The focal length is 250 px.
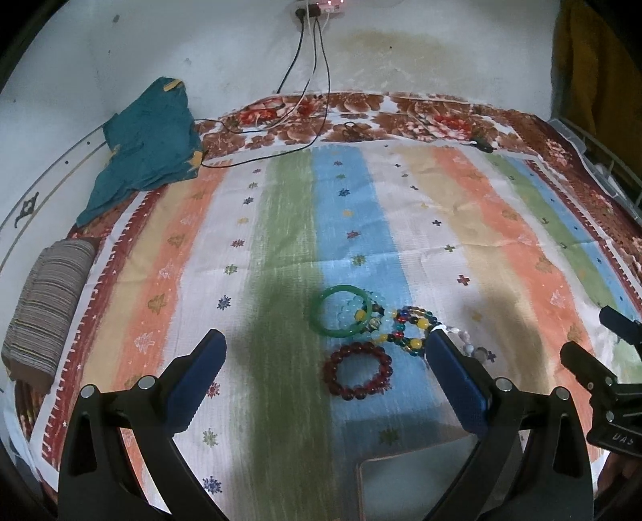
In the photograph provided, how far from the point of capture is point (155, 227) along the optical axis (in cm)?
44.1

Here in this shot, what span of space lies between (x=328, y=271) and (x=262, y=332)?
0.403 feet

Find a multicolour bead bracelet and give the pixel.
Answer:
[409,326]

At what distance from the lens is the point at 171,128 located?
0.612 m

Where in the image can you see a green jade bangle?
[344, 310]

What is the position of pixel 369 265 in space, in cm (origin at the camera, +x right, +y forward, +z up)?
(6.1, 34.3, -0.1)

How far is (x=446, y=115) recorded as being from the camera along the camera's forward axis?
68.3 cm

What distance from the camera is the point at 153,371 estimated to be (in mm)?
240

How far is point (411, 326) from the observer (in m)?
0.277

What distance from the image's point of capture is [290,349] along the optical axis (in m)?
0.267

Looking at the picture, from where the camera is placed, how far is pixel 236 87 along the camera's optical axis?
709 mm

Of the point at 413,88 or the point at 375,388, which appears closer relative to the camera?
the point at 375,388

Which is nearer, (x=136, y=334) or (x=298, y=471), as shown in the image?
(x=298, y=471)

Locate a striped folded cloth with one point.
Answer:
(48, 305)

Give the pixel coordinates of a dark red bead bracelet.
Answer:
(356, 374)

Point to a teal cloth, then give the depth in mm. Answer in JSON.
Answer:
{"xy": [148, 140], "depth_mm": 556}

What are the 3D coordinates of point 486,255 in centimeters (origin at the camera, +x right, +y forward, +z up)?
(25.5, 33.2, 1.4)

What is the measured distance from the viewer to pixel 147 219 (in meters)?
0.467

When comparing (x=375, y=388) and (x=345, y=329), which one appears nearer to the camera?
(x=375, y=388)

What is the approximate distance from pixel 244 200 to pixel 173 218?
168 mm

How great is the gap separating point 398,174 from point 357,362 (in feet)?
1.334

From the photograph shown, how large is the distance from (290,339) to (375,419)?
0.435 ft
